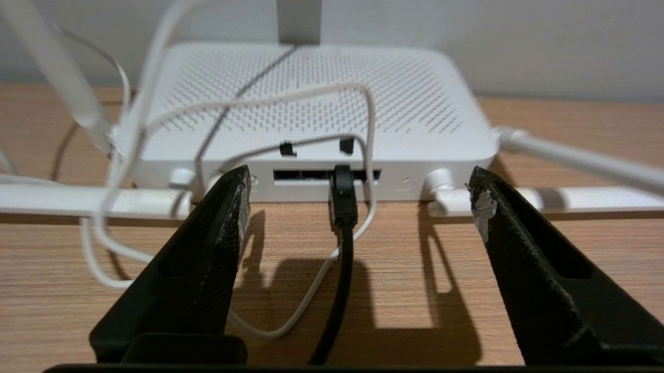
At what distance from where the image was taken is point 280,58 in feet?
0.790

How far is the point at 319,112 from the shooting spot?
7.96 inches

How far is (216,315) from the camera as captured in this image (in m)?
0.080

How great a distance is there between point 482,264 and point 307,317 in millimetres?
95

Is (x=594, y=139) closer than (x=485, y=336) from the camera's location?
No

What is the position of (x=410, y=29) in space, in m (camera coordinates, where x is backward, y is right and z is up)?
(-0.275, 0.064, 0.131)

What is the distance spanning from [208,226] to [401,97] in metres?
0.161

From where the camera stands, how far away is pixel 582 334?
6.6cm

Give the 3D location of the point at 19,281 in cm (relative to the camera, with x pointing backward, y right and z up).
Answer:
(-16.1, -15.0, -4.4)

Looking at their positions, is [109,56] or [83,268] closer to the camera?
[83,268]

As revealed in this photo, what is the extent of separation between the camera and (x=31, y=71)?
265mm

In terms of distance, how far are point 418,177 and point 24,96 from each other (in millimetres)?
303

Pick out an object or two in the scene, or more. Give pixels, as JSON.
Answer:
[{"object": "ethernet cable", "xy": [343, 206]}]

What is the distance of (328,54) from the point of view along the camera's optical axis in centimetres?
24.8

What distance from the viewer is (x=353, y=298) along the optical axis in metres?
0.162

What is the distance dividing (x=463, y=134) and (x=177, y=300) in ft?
0.560

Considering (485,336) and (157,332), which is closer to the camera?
(157,332)

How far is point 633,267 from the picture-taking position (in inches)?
6.99
